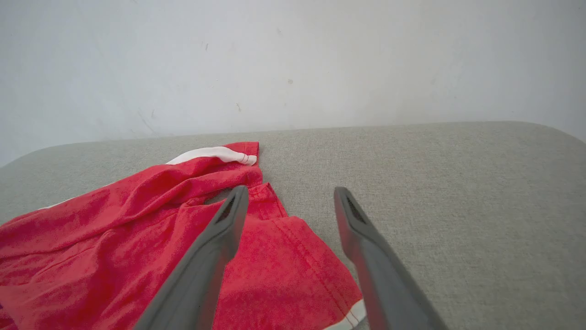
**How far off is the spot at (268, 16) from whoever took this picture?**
Maybe 375 mm.

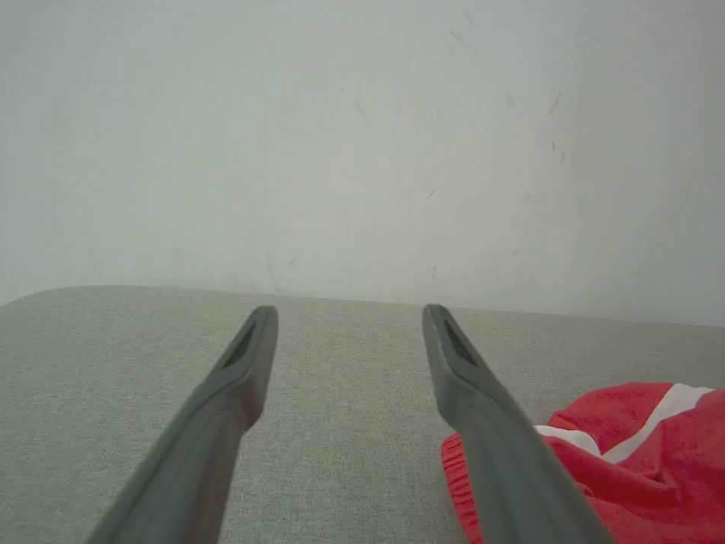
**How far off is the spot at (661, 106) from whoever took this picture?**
Maybe 491 mm.

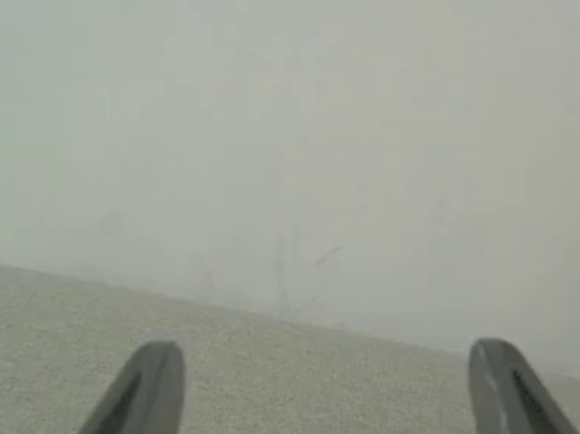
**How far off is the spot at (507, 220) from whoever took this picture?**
Maybe 548 mm.

